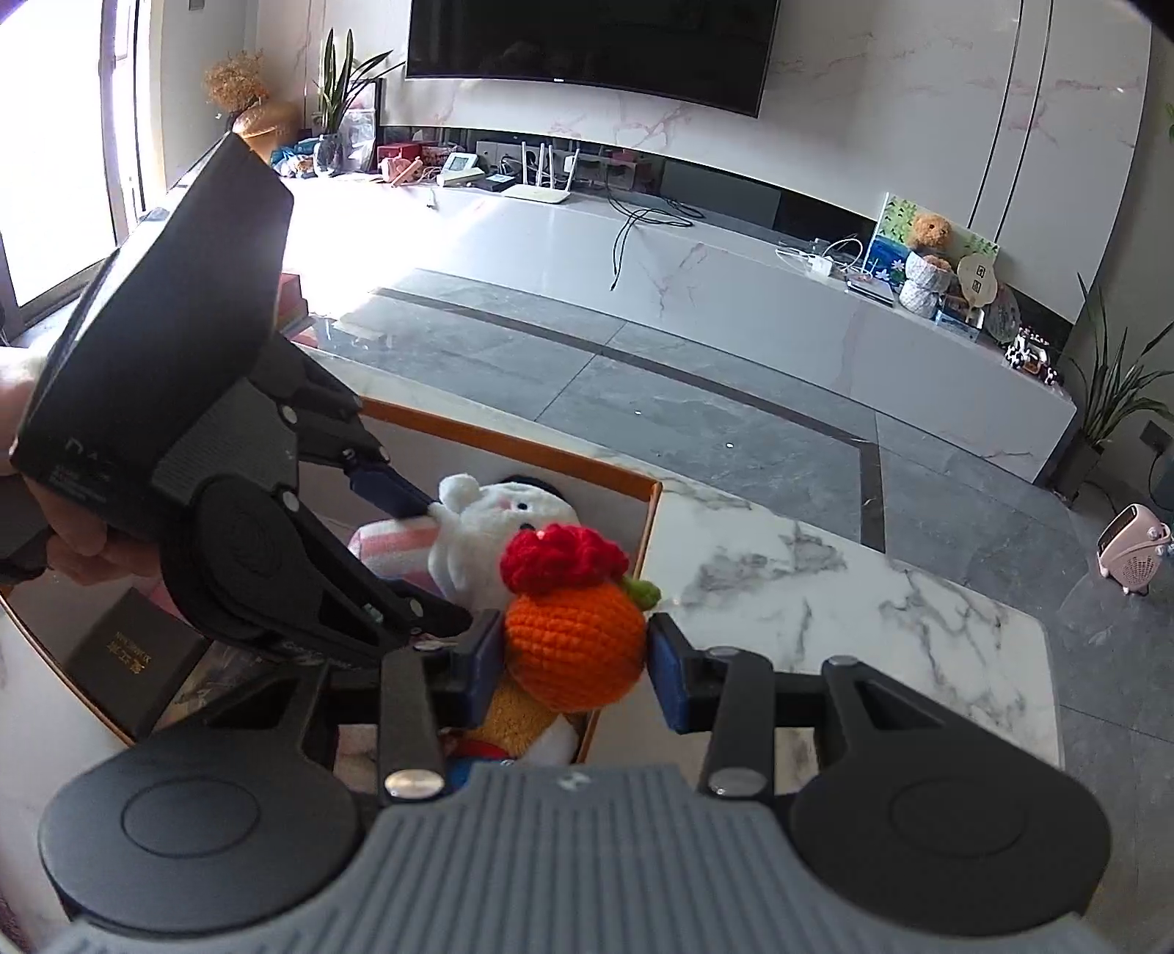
Input: If pixel size alone were used to judge real size, would that method underestimate or overestimate the wall-mounted television @ [698, 51] relative to the orange crocheted toy @ [572, 621]?
Output: Underestimate.
Input: A graduated filter darkens the photo progressively toward its bottom edge. Which of the orange crocheted toy @ [572, 621] or the wall-mounted television @ [698, 51] gets darkened more?
Output: The orange crocheted toy.
Input: If the camera faces along -z, as in OpenGL, which would have the smaller z coordinate, the orange crocheted toy @ [572, 621] or the wall-mounted television @ [698, 51]?
Output: The wall-mounted television.
